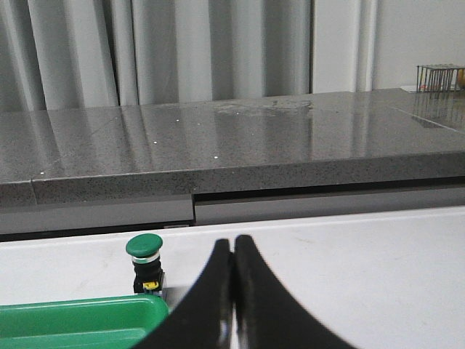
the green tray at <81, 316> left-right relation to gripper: Left
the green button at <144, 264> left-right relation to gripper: Left
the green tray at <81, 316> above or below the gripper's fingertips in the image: Below
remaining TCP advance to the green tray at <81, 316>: 19cm
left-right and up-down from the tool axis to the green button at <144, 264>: Left 9cm, down 16cm
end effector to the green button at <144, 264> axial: 22cm
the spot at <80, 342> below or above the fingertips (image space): Below
